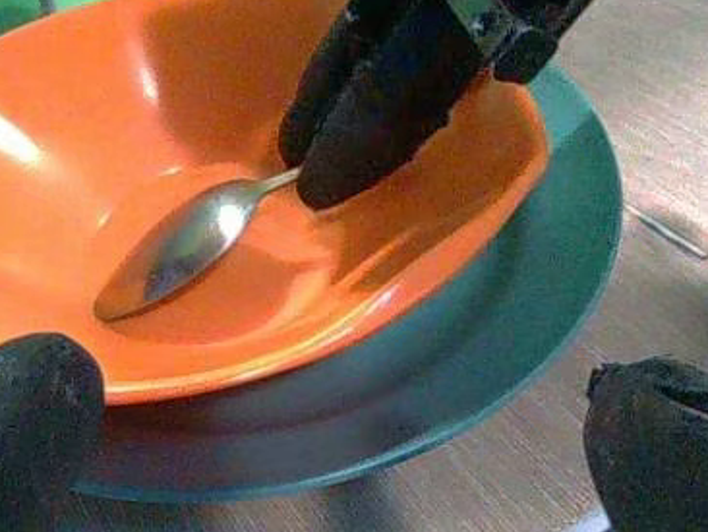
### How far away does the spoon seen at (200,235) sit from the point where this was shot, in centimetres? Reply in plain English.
From the viewpoint of this photo, the spoon seen at (200,235) is 24.7 cm away.

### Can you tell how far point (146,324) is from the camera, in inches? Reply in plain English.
From where the picture was taken, point (146,324) is about 9.3 in away.

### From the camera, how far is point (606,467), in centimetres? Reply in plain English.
The distance from the camera to point (606,467) is 9.8 cm.

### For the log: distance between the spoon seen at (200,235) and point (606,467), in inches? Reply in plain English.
distance from the spoon seen at (200,235) to point (606,467) is roughly 6.8 in

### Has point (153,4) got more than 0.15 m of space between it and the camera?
Yes

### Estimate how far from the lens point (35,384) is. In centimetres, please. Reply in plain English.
From the lens, point (35,384) is about 7.8 cm away.

